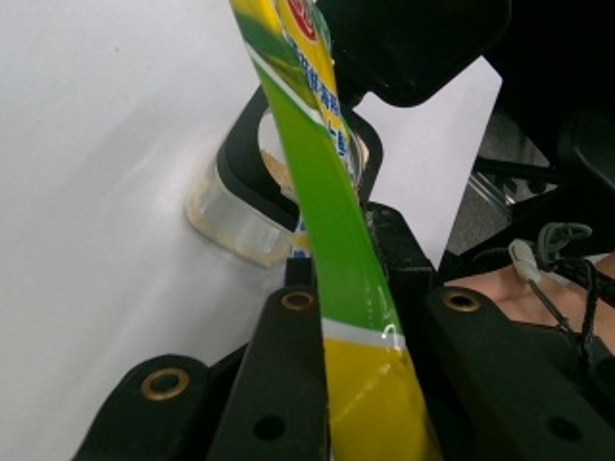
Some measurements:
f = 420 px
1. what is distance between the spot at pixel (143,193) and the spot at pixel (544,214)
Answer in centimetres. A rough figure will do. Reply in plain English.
The spot at pixel (143,193) and the spot at pixel (544,214) are 40 centimetres apart.
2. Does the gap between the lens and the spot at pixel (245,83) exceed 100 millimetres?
yep
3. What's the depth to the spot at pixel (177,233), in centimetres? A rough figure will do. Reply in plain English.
The depth of the spot at pixel (177,233) is 24 centimetres.
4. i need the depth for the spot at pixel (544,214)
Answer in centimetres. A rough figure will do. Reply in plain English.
From the viewpoint of this photo, the spot at pixel (544,214) is 44 centimetres away.
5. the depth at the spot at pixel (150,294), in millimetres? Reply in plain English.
In this image, the depth of the spot at pixel (150,294) is roughly 224 millimetres.
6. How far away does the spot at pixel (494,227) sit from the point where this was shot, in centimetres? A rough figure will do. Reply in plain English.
Seen from the camera, the spot at pixel (494,227) lies at a depth of 144 centimetres.
